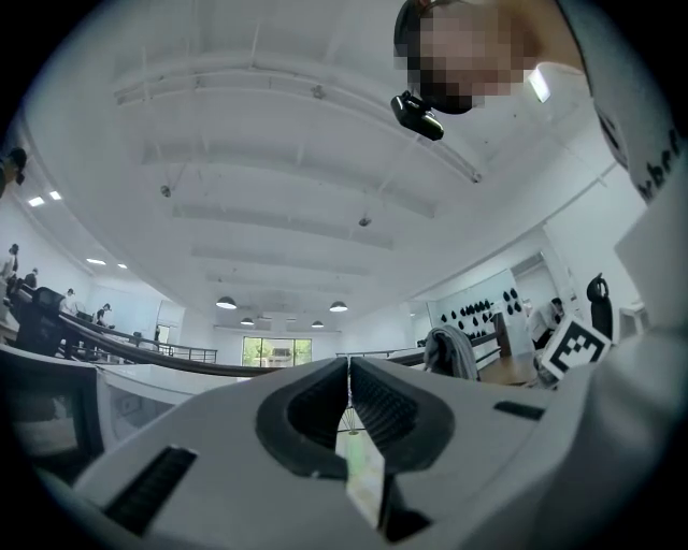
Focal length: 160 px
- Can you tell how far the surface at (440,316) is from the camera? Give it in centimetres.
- 460.6 cm
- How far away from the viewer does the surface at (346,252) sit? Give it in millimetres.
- 4234 mm
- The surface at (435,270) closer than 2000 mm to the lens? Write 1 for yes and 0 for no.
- 0
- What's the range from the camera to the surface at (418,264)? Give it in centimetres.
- 369.3 cm
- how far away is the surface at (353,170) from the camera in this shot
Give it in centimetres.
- 232.6 cm
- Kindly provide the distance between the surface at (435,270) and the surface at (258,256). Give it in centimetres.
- 436.8 cm
